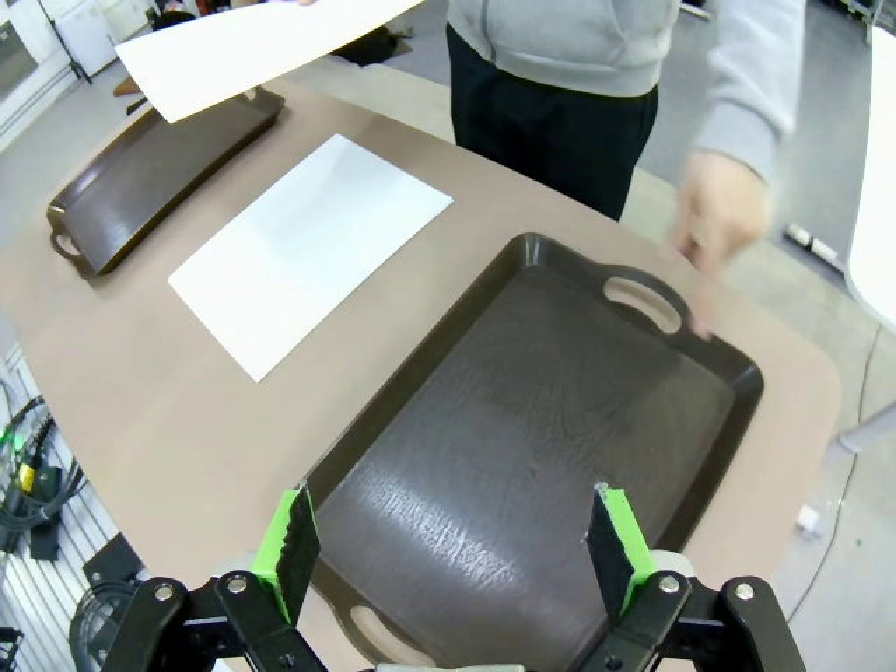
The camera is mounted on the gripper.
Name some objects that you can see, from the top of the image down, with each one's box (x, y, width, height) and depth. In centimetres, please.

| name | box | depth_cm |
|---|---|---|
| dark brown serving tray | [48, 88, 236, 191] | 66.3 |
| dark brown serving tray | [309, 234, 454, 438] | 41.2 |

